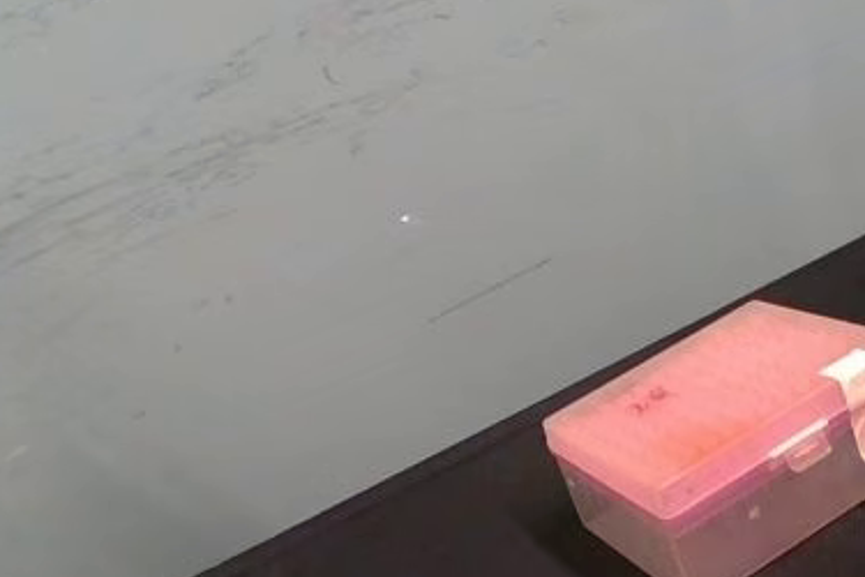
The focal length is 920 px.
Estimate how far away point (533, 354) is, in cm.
75.5
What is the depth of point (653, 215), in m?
0.75
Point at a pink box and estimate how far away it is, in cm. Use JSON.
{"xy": [736, 444], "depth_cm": 28.6}
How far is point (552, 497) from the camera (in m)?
0.39
